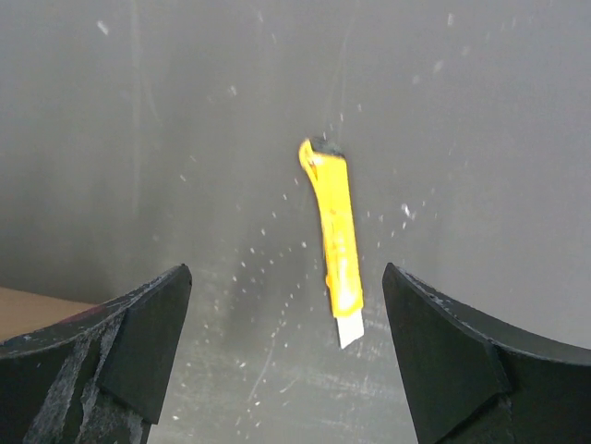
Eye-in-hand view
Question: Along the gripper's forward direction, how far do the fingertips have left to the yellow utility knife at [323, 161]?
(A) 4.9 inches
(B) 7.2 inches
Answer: A

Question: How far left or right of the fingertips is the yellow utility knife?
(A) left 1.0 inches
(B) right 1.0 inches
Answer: B

